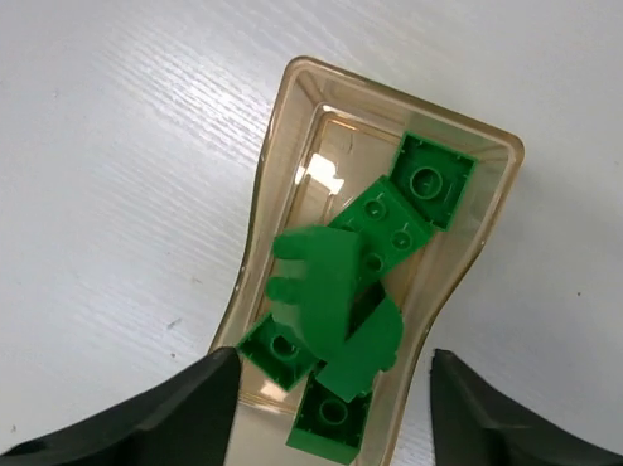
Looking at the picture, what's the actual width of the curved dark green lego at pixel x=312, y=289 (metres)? Around 0.03 m across.
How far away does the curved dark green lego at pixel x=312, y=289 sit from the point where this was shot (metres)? Around 0.18 m.
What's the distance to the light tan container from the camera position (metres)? 0.22 m.
